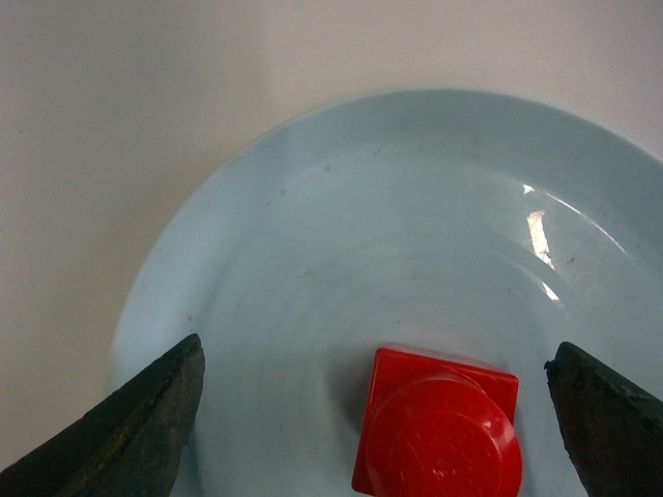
depth from camera for the spot at 68,274
Use cm. -> 14.6
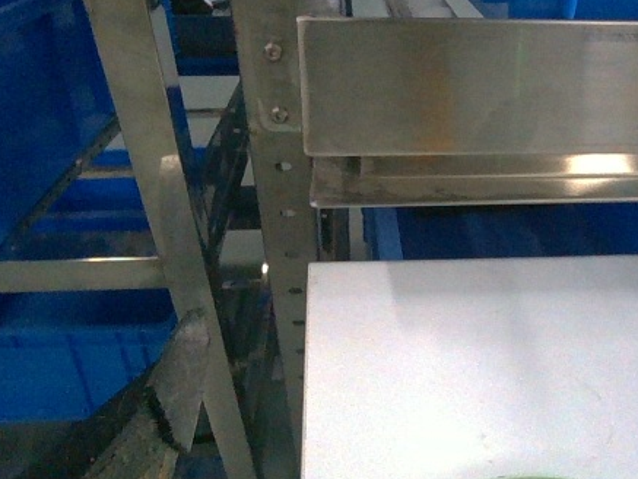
depth from camera for the spot at 568,387
Use cm. -> 32.7
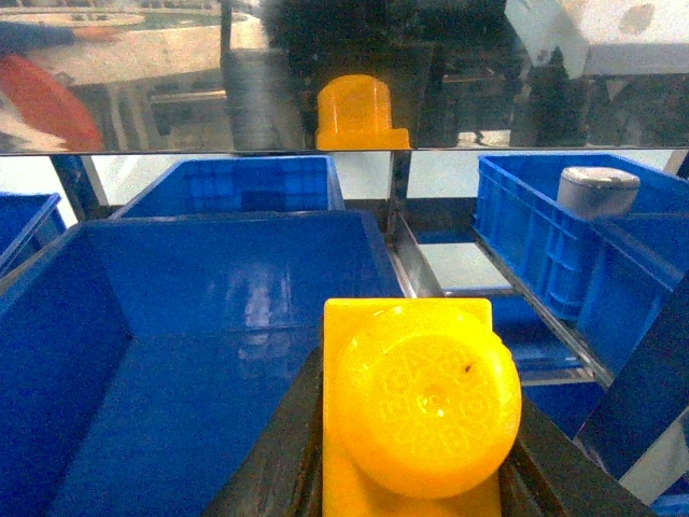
depth from camera for the spot at 114,413
Use cm. -> 48.3
